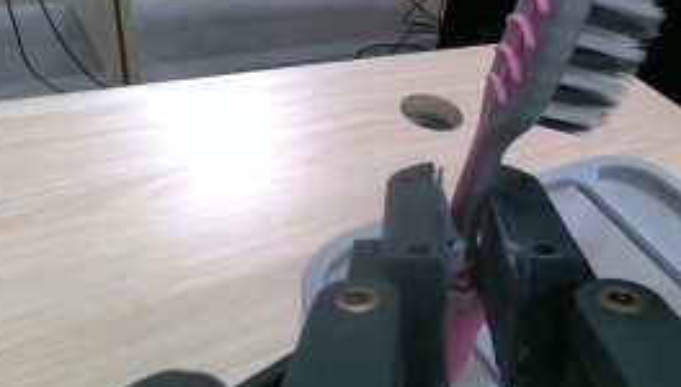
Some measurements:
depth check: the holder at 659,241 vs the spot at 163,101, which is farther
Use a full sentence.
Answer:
Of the holder at 659,241 and the spot at 163,101, the one sitting further away is the spot at 163,101.
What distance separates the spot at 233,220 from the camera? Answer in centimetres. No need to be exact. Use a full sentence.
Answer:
From the viewpoint of this photo, the spot at 233,220 is 31 cm away.
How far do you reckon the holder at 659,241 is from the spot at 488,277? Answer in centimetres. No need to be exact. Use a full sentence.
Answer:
Taking depth into account, the holder at 659,241 and the spot at 488,277 are 11 cm apart.
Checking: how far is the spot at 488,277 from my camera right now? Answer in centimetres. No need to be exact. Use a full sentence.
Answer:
Measured from the camera, the spot at 488,277 is 9 cm away.
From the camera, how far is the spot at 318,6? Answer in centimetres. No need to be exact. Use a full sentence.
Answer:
Seen from the camera, the spot at 318,6 lies at a depth of 187 cm.
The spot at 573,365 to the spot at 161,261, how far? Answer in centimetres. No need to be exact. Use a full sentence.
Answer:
The actual distance between the spot at 573,365 and the spot at 161,261 is close to 25 cm.
